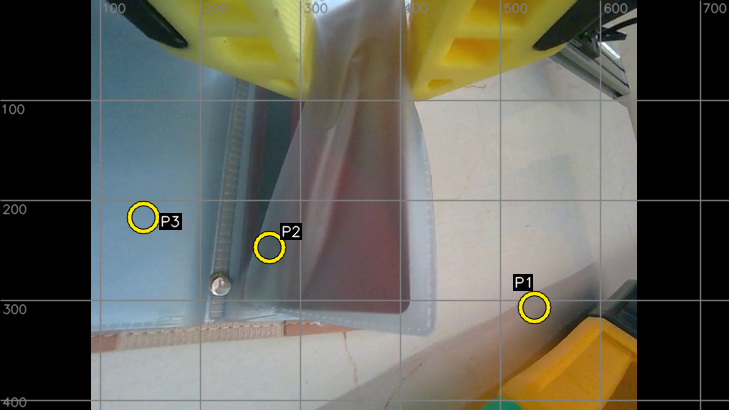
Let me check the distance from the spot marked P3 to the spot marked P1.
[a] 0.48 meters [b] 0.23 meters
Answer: [b]
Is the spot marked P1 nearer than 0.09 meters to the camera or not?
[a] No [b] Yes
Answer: [a]
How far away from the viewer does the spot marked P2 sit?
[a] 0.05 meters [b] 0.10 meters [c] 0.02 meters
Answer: [b]
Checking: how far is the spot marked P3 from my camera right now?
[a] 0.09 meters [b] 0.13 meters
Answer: [a]
